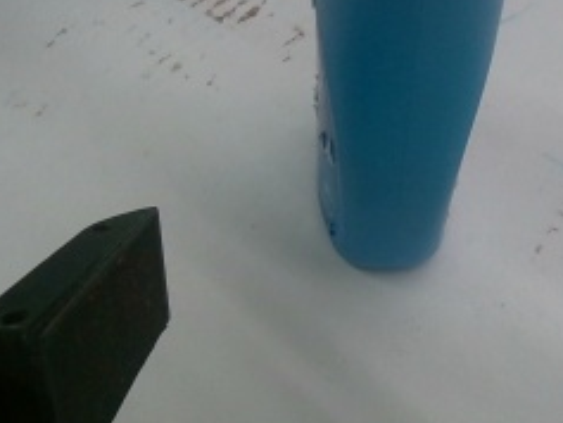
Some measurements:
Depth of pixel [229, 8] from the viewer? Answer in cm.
About 29.5 cm.
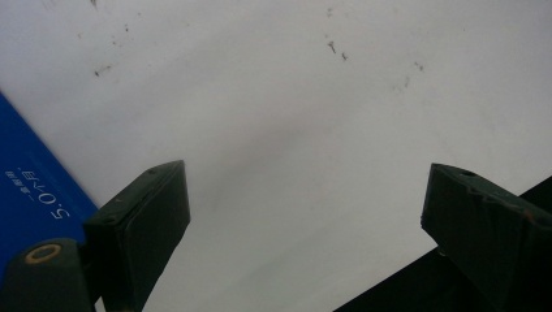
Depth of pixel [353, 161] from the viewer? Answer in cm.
About 19.2 cm.
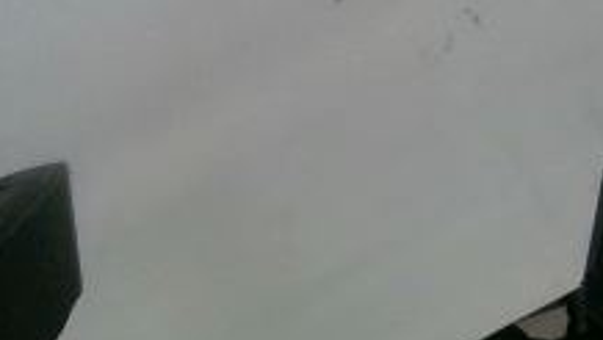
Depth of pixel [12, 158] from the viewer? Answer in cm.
About 21.6 cm.
